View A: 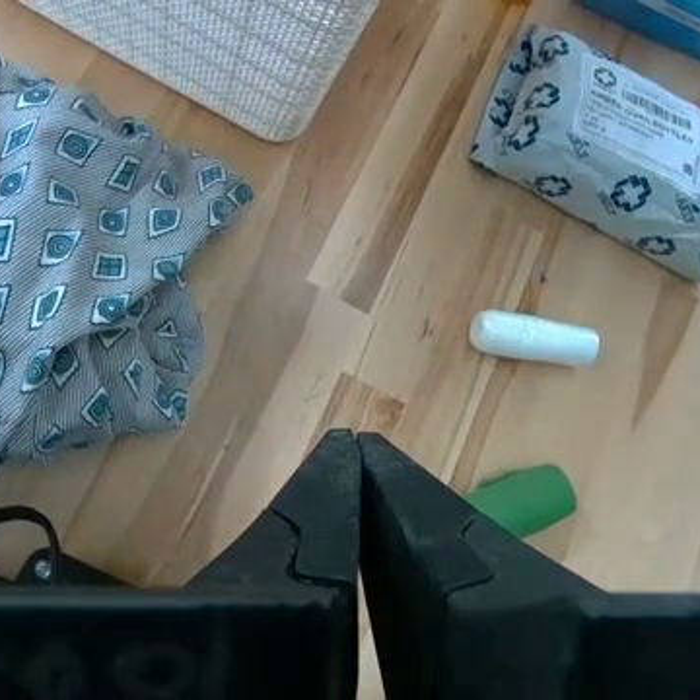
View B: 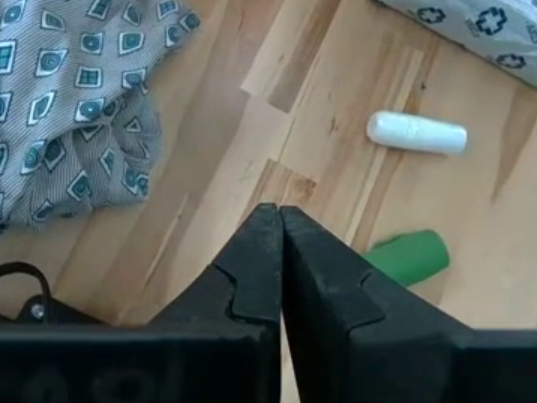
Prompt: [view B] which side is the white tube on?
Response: right

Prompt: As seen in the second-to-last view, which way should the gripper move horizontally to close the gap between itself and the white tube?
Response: right

